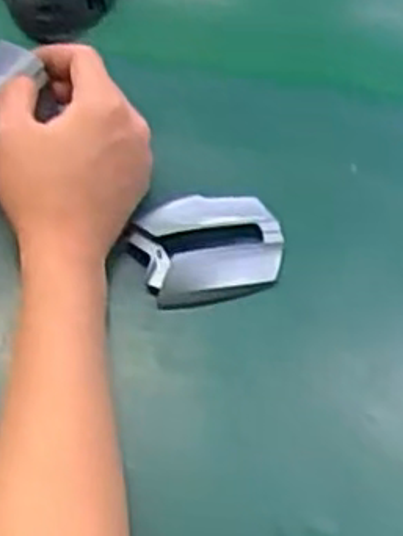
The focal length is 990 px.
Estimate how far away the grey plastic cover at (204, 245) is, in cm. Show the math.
Edges: (124, 245), (285, 245)
Actual size ≈ 8.9 cm
Apparent size = 285 - 124 = 161 px
Depth = focal length · actual size / apparent size = 990 · 8.9 / 161 = 54.7 cm
